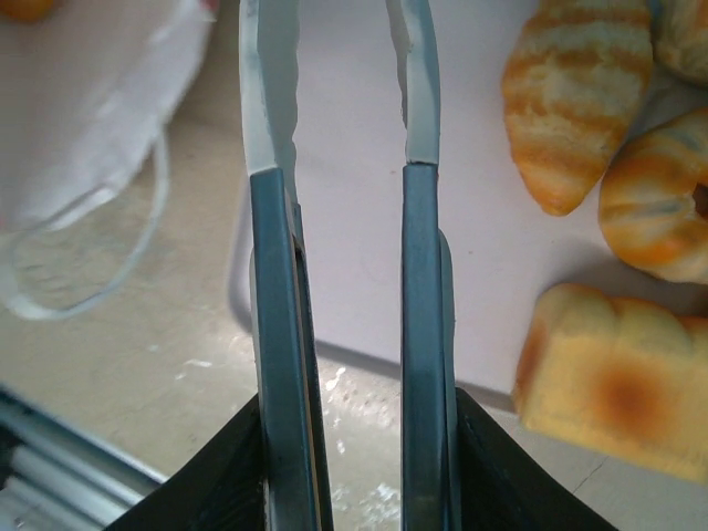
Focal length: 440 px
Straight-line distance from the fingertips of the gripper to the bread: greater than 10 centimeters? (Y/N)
Y

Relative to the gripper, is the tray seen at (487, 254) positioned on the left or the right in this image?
Right

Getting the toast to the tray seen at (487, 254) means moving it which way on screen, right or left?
Left

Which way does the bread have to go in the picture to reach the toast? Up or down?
Down

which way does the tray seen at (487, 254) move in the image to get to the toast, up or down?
Down

